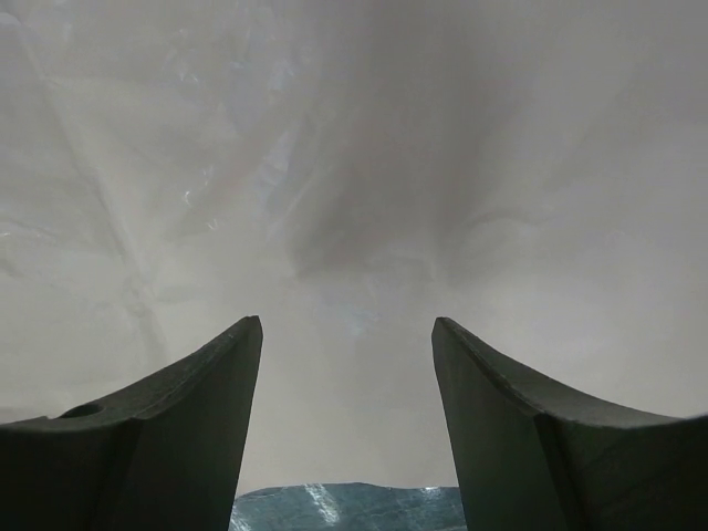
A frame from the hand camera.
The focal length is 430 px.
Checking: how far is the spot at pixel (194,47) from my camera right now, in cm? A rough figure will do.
14
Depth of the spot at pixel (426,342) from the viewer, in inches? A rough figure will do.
7
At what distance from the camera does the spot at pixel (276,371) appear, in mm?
202
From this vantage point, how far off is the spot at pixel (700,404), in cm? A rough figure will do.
18
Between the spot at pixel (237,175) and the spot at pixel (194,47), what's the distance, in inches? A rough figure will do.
2
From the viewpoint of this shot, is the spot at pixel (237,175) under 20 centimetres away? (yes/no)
Yes.
